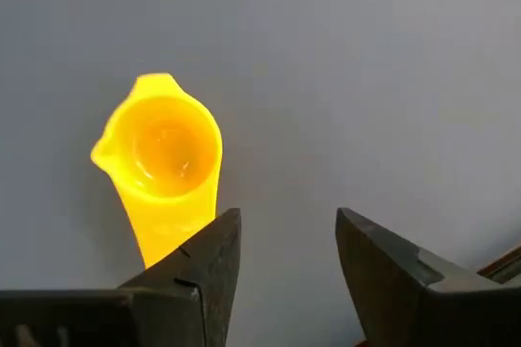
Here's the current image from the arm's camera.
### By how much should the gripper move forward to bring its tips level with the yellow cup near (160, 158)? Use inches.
2.4

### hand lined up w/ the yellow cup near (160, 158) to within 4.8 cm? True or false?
false

